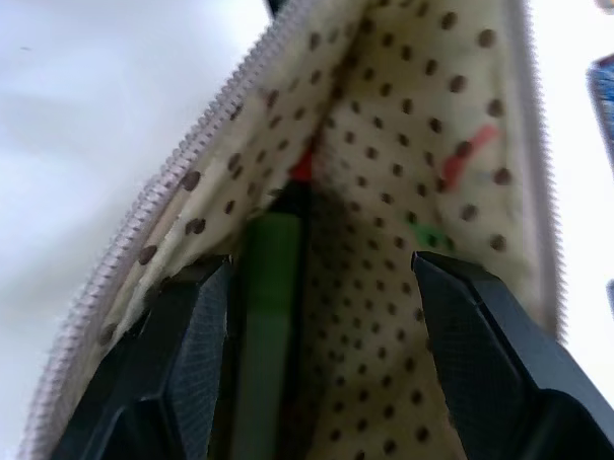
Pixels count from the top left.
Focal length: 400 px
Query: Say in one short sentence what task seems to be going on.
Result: A gripper seems to be reaching into an open pouch to put in or take out a pen-like object.
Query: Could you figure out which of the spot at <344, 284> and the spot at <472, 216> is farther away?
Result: The spot at <344, 284>.
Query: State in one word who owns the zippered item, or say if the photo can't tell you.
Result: Unknown
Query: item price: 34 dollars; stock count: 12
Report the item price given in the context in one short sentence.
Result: The item price is 34 dollars.
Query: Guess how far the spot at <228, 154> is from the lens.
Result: 83 mm.
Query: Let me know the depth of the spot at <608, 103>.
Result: 420 mm.
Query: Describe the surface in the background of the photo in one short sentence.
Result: The background is a plain, pale white surface.
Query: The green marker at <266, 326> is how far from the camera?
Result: 132 mm.
